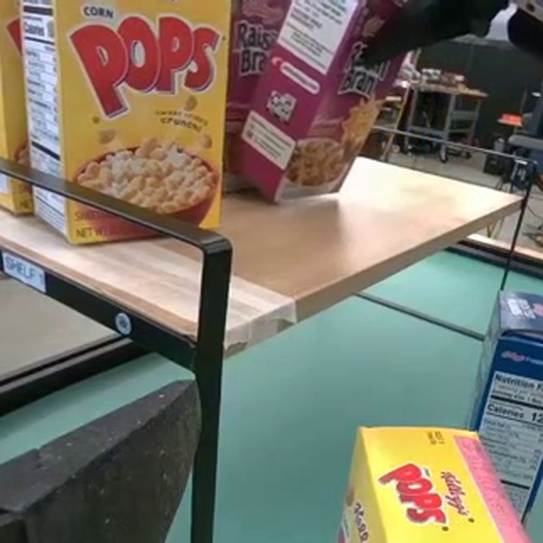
Let me know if the board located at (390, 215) or the yellow box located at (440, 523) is nearer to the fingertips. Answer: The yellow box.
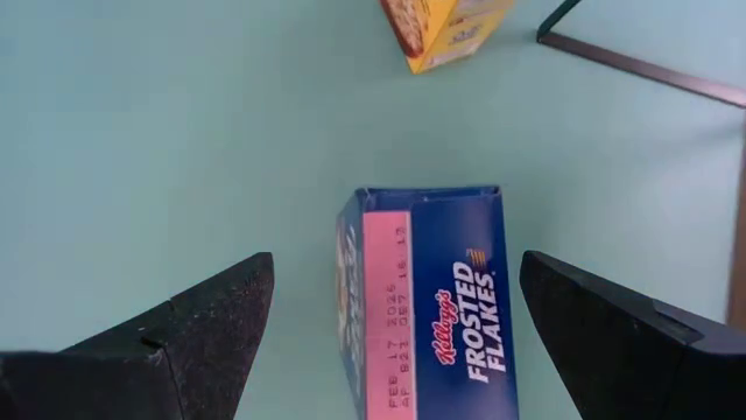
Let me know if the blue box located at (431, 305) or the yellow box located at (447, 28) is nearer to the fingertips. Answer: The blue box.
